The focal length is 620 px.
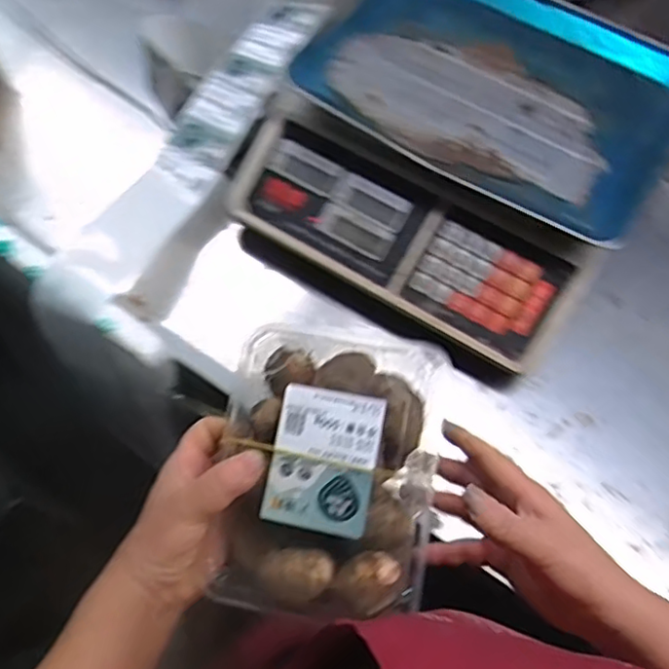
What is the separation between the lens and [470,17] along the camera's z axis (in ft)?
1.944

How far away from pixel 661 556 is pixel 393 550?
28.0 cm

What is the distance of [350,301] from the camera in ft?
1.926

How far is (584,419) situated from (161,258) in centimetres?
41.6

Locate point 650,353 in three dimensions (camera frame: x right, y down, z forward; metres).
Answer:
(0.286, 0.018, 0.583)

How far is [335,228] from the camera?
1.860ft

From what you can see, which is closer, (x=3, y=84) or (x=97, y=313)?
(x=97, y=313)

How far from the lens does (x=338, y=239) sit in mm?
566

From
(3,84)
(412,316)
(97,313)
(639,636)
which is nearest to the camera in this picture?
(639,636)

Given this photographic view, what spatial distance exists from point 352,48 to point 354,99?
0.170ft

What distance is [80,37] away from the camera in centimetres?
69.3

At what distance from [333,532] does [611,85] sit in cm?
46.7

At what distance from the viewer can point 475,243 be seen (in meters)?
0.543

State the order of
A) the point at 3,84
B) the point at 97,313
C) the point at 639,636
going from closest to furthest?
the point at 639,636 < the point at 97,313 < the point at 3,84

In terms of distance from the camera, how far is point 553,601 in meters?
0.366

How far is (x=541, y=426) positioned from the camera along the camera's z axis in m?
0.550

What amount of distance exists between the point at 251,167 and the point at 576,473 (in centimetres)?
39.6

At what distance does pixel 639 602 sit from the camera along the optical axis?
350 millimetres

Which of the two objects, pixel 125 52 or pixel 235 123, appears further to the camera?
pixel 125 52

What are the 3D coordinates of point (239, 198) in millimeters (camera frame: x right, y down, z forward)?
(-90, -127, 584)

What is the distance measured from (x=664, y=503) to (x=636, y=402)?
0.089 metres

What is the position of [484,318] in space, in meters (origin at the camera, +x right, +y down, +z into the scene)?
(0.128, -0.013, 0.541)

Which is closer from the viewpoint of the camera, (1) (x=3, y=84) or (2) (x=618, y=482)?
(2) (x=618, y=482)
